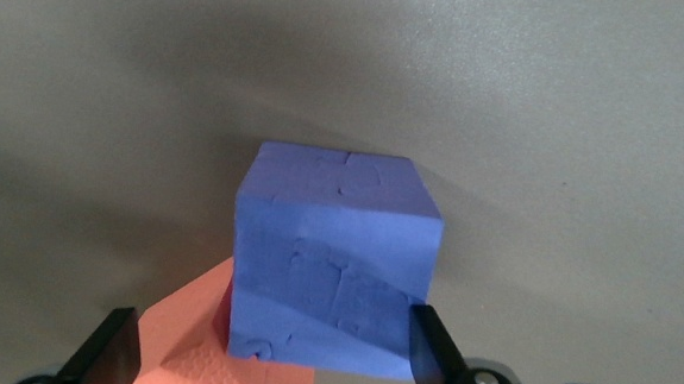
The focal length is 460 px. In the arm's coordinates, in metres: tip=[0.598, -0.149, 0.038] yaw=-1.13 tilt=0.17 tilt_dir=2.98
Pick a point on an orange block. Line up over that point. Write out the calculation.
Orange block: at (209, 375)
Where the gripper would land: (275, 311)
Offset right in the picture ≈ -0.019 m
Offset up in the picture ≈ -0.011 m
Picture right, in the arm's axes = (cos(yaw), sin(yaw)) = (cos(-1.13), sin(-1.13)) = (0.427, -0.904)
Picture up, in the arm's axes = (-sin(yaw), cos(yaw)) = (0.904, 0.427)
Move = offset right · picture right + offset up · picture up = -0.019 · (0.427, -0.904) + (-0.011) · (0.904, 0.427) = (-0.018, 0.012) m
Goal = tip + move = (0.598, -0.149) + (-0.018, 0.012) = (0.580, -0.137) m
Length of the move = √((-0.018)² + 0.012²) = 0.022 m
Lined up to begin with (within 0.02 m)? 0.022 ≥ 0.02, so no
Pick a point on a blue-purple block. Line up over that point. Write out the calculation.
Blue-purple block: at (327, 251)
Where the gripper would land: (275, 311)
Offset right in the picture ≈ 0.019 m
Offset up in the picture ≈ 0.034 m
Picture right, in the arm's axes = (cos(yaw), sin(yaw)) = (cos(-1.13), sin(-1.13)) = (0.427, -0.904)
Picture up, in the arm's axes = (-sin(yaw), cos(yaw)) = (0.904, 0.427)
Move = offset right · picture right + offset up · picture up = 0.019 · (0.427, -0.904) + 0.034 · (0.904, 0.427) = (0.039, -0.003) m
Goal = tip + move = (0.598, -0.149) + (0.039, -0.003) = (0.637, -0.152) m
Length of the move = √(0.039² + (-0.003)²) = 0.039 m
Lined up to begin with (within 0.02 m)? 0.039 ≥ 0.02, so no
